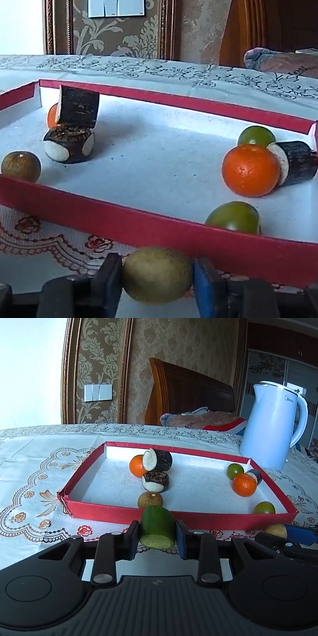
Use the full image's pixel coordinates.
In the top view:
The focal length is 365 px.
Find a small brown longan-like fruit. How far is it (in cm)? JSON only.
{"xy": [158, 274], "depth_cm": 13.0}
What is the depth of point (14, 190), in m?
0.224
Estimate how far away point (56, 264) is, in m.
0.202
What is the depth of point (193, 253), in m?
0.199
